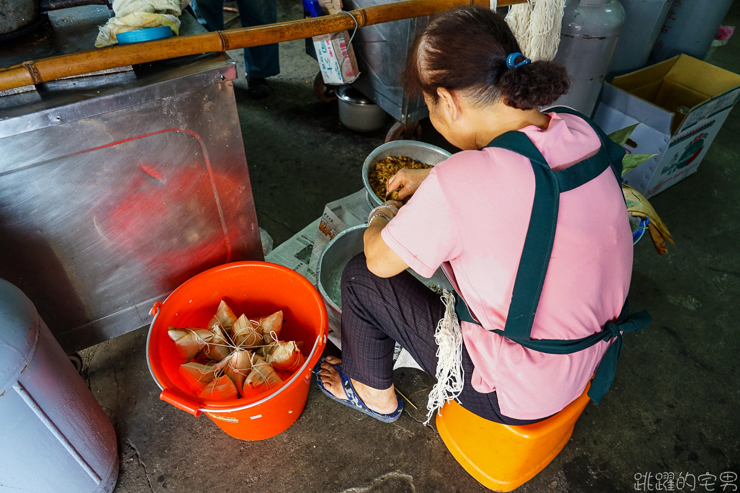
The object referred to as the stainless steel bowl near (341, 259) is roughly 0.35 metres long.
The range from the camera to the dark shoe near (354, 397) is 1.37 metres.
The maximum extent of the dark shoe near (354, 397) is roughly 0.23 metres.
